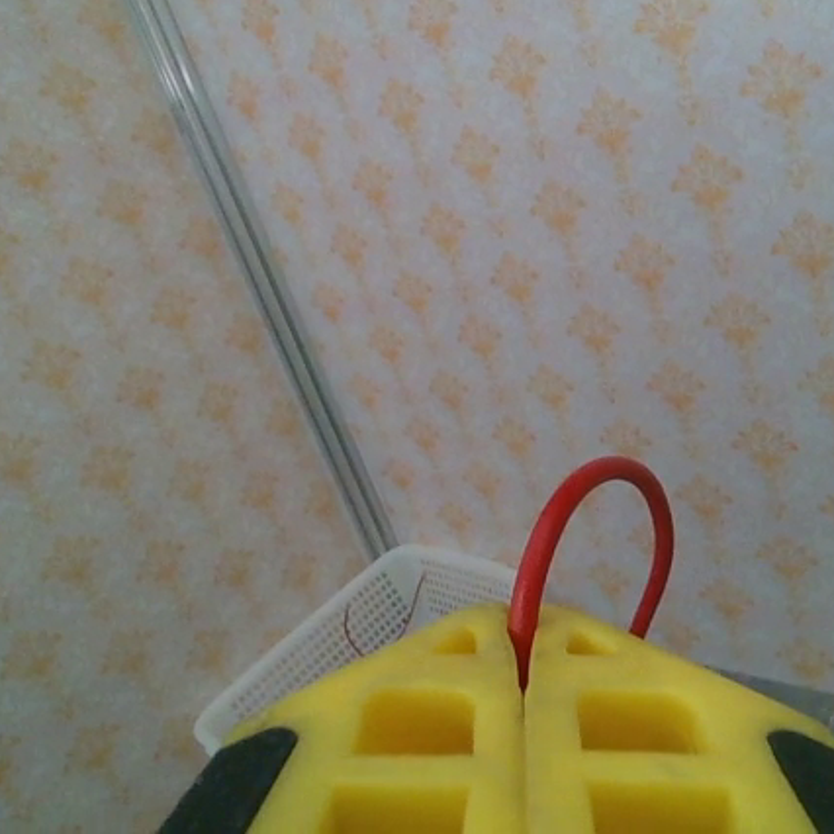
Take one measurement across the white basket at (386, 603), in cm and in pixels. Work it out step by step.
Actual size ≈ 33.5 cm
Edges: (219, 693), (479, 560)
Size in the image = √((479 - 219)² + (693 - 560)²) = 292 px
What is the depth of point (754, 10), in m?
0.528
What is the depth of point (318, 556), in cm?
100.9
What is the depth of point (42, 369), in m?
0.753
